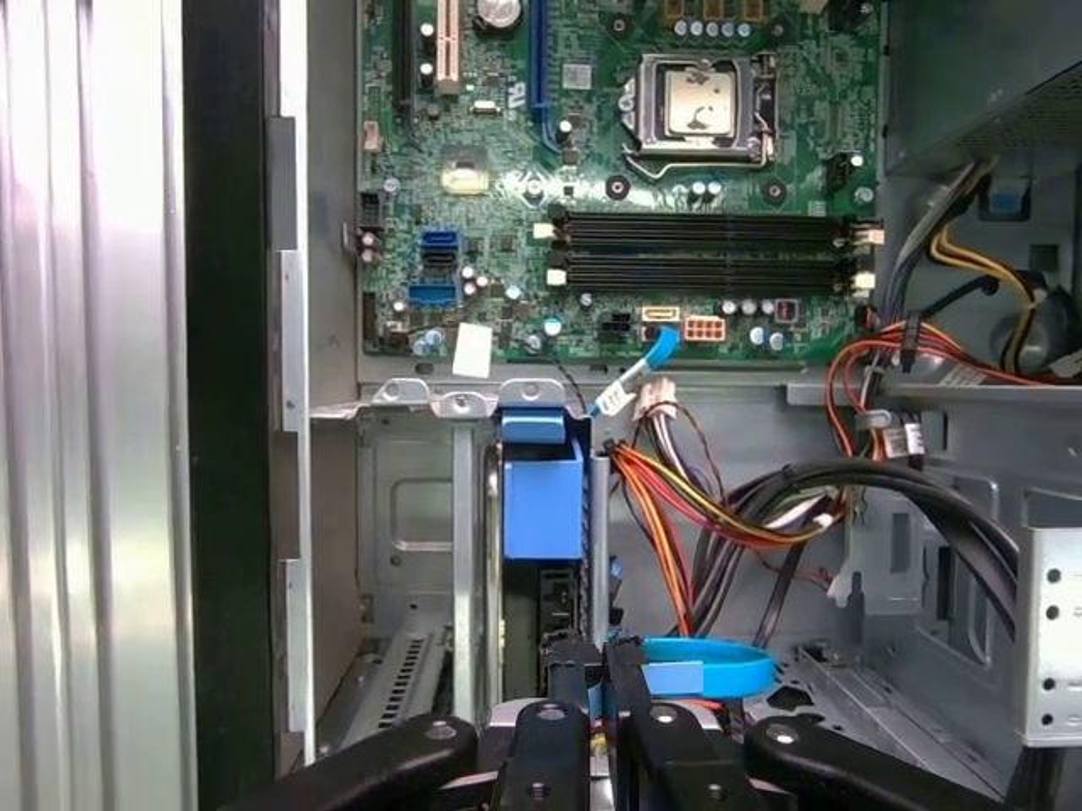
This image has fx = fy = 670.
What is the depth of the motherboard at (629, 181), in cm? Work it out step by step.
Actual size ≈ 24.7 cm
Edge pixels: (360, 181), (874, 181)
Size in pixels = 874 - 360 = 514 px
Depth = focal length * actual size / size in pixels = 670 * 24.7 / 514 = 32.2 cm
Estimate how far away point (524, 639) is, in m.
0.186
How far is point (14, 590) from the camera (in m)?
0.332
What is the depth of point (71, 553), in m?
0.333
